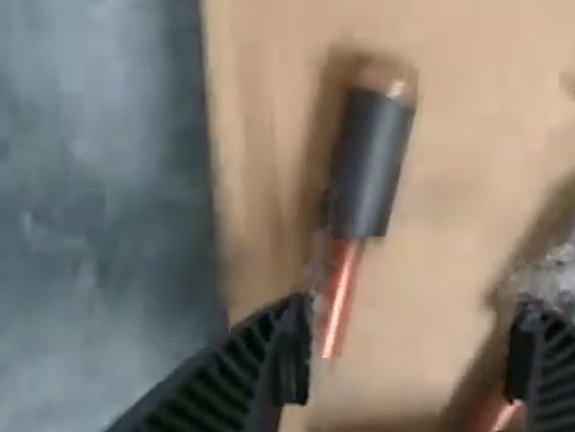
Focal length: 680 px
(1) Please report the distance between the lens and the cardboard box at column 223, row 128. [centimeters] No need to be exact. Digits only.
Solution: 14
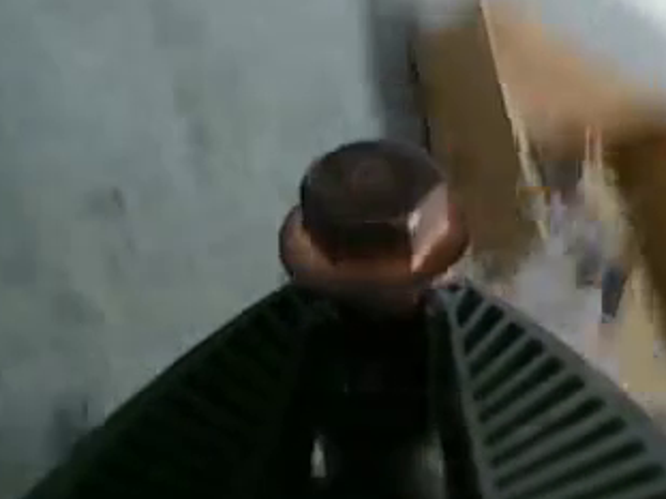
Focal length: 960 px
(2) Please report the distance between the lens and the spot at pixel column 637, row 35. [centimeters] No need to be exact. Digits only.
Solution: 57
